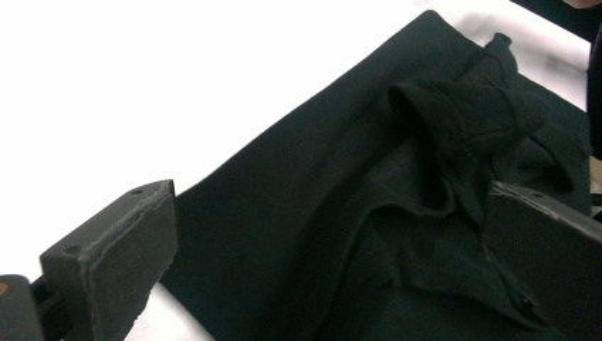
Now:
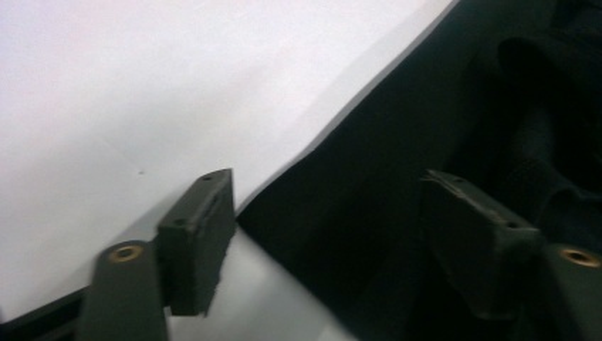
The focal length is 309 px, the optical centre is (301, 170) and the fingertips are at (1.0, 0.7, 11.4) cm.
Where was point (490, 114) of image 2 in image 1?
[382, 148]
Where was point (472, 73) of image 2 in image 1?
[369, 114]
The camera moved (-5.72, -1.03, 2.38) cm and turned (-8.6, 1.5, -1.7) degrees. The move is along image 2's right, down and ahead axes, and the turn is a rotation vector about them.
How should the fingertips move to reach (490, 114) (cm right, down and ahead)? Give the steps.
In image 1: (382, 148)
Lens distortion: small
Without the rotation = (382, 148) rotated by (8.6, -1.5, 1.7) degrees = (376, 103)
Parallax in x = 376 - 490 = -114 px
Pixels from centre = 376 - 301 = 75 px
Depth = (focal length * move right - pixels from centre * move ahead) / parallax = (309 * (-5.72) - 75 * 2.38) / (-114) = (-1767.48 - 178.5) / (-114) = -1945.98 / (-114) = 17.1 cm
Right of the camera = (x - centre x) * depth / focal length = (490 - 301) * 17.1 / 309 = 10.5 cm
Down from the camera = (y - centre y) * depth / focal length = (114 - 170) * 17.1 / 309 = -3.1 cm
From the fingertips = (right, down, depth) - fingertips = (10.5, -3.1, 17.1) - (1.0, 0.7, 11.4) = (9.5, -3.8, 5.7) cm
Between the fingers? no
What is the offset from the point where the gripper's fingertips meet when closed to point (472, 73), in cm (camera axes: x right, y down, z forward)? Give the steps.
In image 1: (369, 114)
Lens distortion: small
Without the rotation = (369, 114) rotated by (8.6, -1.5, 1.7) degrees = (365, 67)
Parallax in x = 365 - 472 = -107 px
Pixels from centre = 365 - 301 = 64 px
Depth = (focal length * move right - pixels from centre * move ahead) / parallax = (309 * (-5.72) - 64 * 2.38) / (-107) = (-1767.48 - 152.32) / (-107) = -1919.8 / (-107) = 17.9 cm
Right of the camera = (x - centre x) * depth / focal length = (472 - 301) * 17.9 / 309 = 9.9 cm
Down from the camera = (y - centre y) * depth / focal length = (73 - 170) * 17.9 / 309 = -5.6 cm
From the fingertips = (right, down, depth) - fingertips = (9.9, -5.6, 17.9) - (1.0, 0.7, 11.4) = (8.9, -6.3, 6.5) cm
Between the fingers? no
